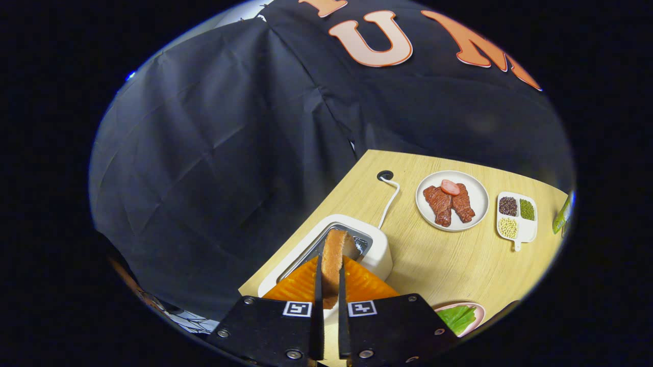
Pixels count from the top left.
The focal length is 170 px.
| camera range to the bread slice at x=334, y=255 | 13.1 centimetres. |
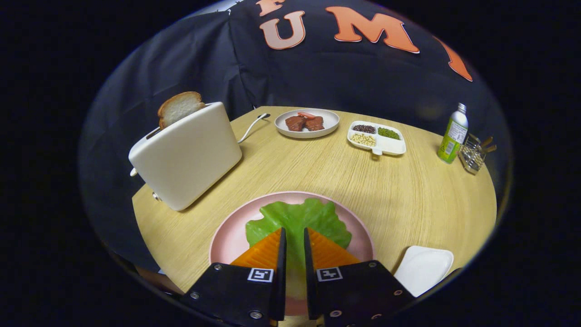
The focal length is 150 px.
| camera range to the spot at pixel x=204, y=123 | 20.9 centimetres. |
